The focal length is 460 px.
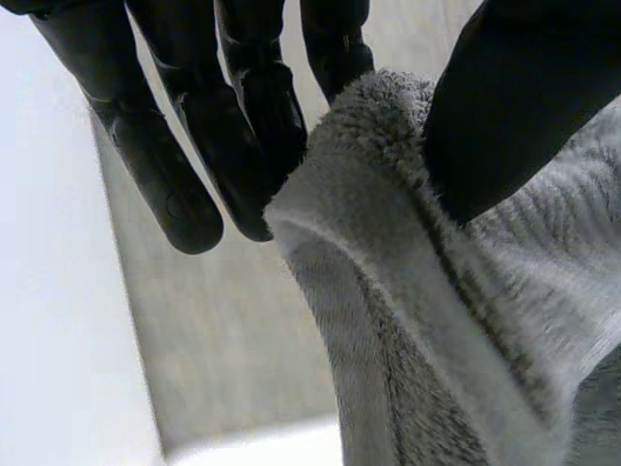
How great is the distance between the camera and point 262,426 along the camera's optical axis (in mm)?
723

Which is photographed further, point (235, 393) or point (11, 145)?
point (235, 393)

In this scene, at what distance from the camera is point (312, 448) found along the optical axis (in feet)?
2.15

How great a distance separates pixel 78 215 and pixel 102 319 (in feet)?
0.47

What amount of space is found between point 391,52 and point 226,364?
0.54 m

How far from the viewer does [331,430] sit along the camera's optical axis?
0.70 meters

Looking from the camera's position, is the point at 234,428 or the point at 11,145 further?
the point at 234,428

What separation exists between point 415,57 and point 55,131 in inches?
20.45

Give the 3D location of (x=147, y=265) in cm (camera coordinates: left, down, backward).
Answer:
(25.0, 5.0, -71.2)

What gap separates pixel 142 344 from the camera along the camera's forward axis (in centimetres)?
71.2

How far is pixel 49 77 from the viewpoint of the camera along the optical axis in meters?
0.62

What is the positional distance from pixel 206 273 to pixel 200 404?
208 mm

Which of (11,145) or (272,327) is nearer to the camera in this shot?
(11,145)

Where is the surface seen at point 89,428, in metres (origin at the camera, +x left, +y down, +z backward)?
(0.268, 0.239, -0.555)

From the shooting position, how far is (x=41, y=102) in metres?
0.59

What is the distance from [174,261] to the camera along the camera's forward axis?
0.71 m

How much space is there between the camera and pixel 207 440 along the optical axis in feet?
2.37
